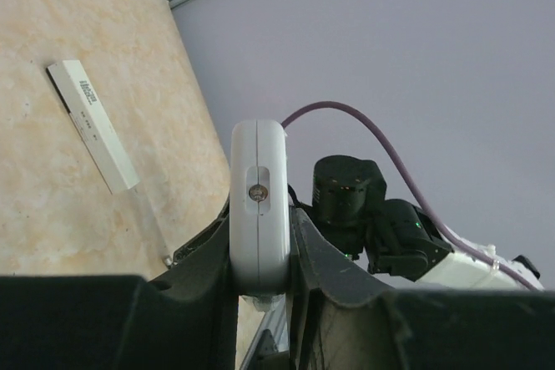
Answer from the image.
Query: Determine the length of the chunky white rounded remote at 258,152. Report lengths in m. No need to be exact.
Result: roughly 0.05 m
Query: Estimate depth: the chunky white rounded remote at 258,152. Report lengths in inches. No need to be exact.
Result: roughly 4 in
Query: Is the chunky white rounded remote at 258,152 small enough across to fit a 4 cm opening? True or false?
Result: true
